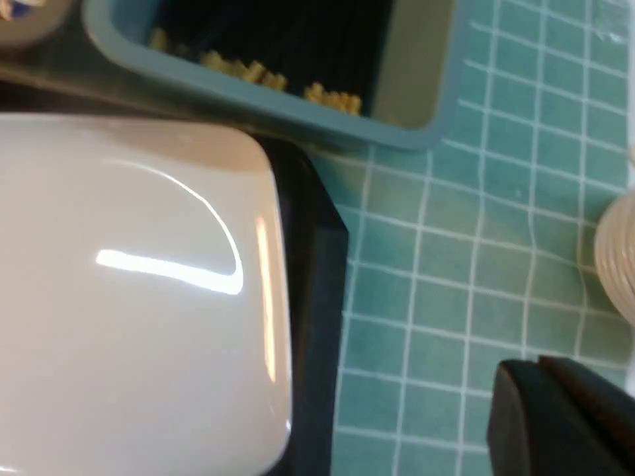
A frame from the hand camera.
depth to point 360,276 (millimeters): 436
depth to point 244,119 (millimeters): 424
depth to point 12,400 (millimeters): 343
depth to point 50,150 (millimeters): 380
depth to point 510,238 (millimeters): 481
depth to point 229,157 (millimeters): 410
